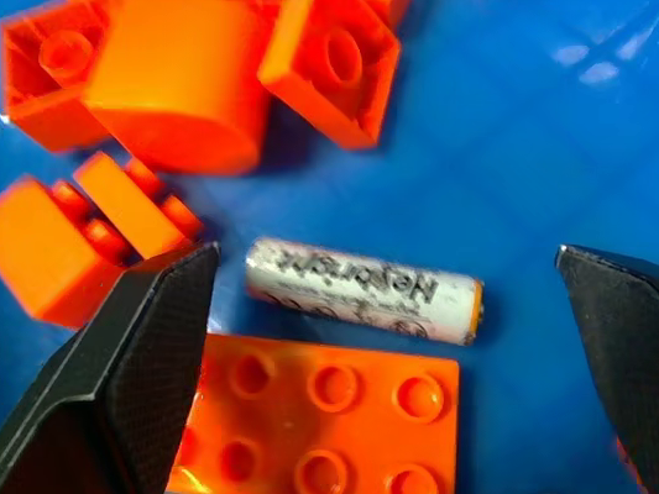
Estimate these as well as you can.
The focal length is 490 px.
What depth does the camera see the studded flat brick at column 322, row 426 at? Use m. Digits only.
0.09

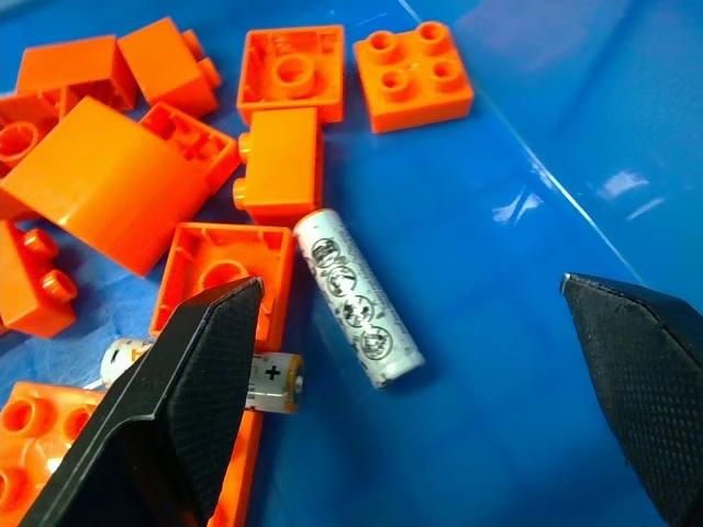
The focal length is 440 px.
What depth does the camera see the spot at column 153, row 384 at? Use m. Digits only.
0.06

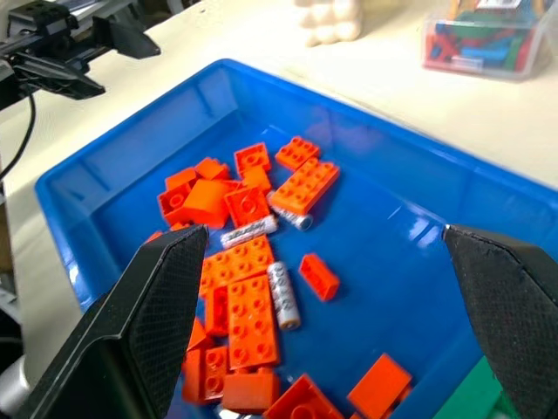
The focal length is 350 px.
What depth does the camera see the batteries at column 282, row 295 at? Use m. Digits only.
0.23

